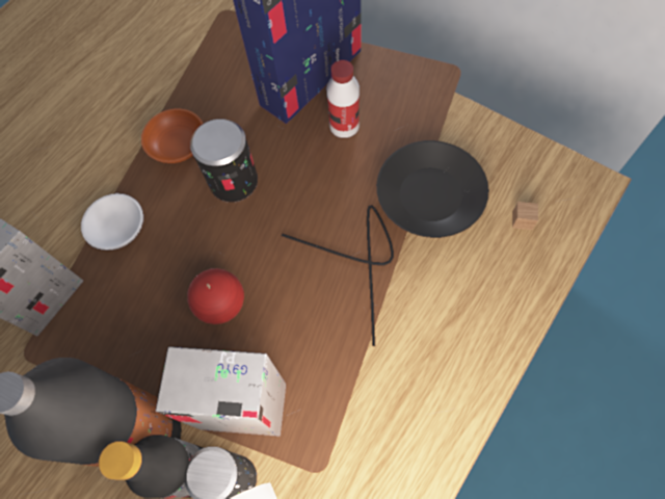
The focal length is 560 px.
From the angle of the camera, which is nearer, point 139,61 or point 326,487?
point 326,487

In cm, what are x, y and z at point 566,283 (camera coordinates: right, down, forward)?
(31.8, 4.6, 76.3)

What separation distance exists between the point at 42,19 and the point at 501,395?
98.7cm

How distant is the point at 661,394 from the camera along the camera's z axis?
1545mm

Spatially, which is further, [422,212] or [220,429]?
[422,212]

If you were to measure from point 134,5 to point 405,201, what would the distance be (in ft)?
2.025

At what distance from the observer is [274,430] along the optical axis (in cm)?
65.4

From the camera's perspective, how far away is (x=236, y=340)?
75.1 cm

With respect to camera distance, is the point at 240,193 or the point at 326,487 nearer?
the point at 326,487

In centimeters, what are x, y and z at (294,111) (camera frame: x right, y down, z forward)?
(-6.0, -21.6, 88.4)

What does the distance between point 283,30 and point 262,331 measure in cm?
39.6

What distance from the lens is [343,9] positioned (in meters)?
0.819

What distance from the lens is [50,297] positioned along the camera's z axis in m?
0.749

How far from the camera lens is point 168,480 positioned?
21.42 inches

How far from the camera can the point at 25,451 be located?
0.474 metres

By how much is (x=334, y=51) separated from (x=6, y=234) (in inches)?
20.65

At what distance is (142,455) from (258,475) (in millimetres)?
219

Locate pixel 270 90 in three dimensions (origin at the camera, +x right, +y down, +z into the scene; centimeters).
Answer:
(-9.2, -23.5, 83.5)

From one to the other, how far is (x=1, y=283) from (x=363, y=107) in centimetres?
56.2

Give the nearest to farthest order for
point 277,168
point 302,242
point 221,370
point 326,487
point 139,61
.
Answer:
point 221,370 → point 326,487 → point 302,242 → point 277,168 → point 139,61

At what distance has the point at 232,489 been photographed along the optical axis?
1.832ft

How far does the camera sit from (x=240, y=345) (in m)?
0.748

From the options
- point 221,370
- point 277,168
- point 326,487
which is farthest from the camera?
point 277,168
